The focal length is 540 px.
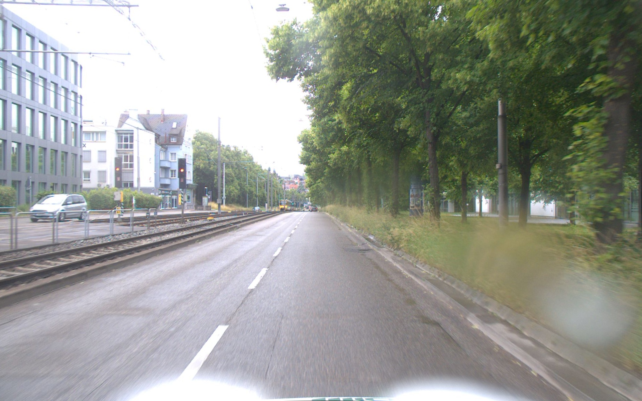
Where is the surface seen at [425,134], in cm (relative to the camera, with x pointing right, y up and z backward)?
(372, 225, -2023)

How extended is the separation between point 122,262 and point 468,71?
31.7 ft

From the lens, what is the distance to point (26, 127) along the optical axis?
175ft

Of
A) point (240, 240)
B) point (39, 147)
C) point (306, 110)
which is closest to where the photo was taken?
point (306, 110)

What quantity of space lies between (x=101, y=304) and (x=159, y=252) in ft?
22.4

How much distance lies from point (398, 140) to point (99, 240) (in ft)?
45.2

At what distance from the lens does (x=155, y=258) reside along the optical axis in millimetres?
14295

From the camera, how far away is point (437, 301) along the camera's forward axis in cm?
879

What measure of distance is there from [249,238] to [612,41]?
60.1ft

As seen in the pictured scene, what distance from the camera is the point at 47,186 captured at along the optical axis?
5762cm

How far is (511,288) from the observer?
6.87 metres

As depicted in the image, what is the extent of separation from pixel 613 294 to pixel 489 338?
1458mm

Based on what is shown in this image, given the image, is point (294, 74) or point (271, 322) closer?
point (271, 322)

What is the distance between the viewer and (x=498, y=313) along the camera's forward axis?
7.21 meters

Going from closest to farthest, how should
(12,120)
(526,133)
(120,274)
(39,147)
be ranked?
1. (120,274)
2. (526,133)
3. (12,120)
4. (39,147)

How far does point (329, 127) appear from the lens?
28971 millimetres

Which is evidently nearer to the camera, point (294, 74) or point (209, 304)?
point (209, 304)

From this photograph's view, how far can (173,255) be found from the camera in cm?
1525

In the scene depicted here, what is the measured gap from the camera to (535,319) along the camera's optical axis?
6254 millimetres

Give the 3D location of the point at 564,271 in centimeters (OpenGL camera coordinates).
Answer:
(268, -80, -606)

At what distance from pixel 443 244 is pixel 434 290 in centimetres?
178

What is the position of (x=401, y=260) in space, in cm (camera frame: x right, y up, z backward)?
(195, -156, -1404)

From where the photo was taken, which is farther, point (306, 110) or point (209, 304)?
point (306, 110)
